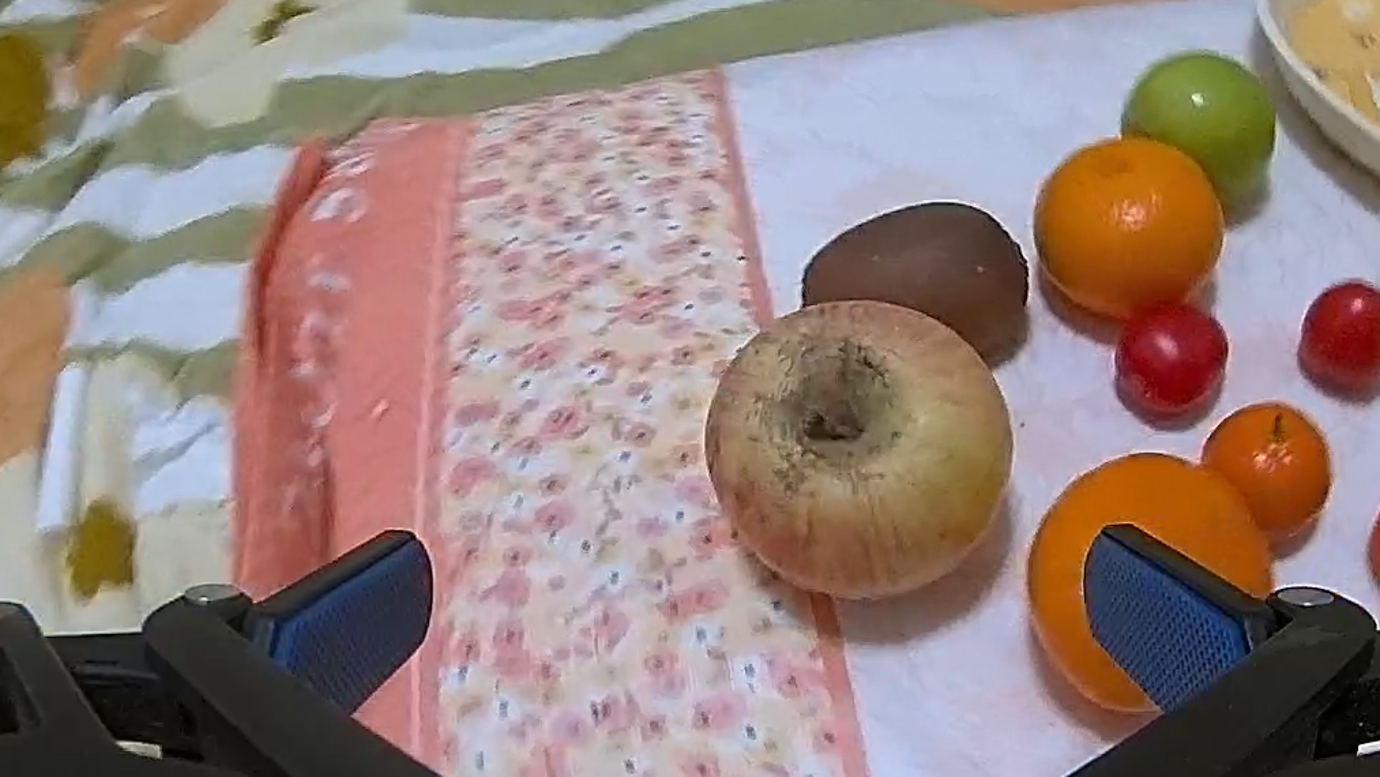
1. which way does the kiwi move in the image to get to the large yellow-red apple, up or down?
down
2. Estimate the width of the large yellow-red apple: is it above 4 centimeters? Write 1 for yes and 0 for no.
1
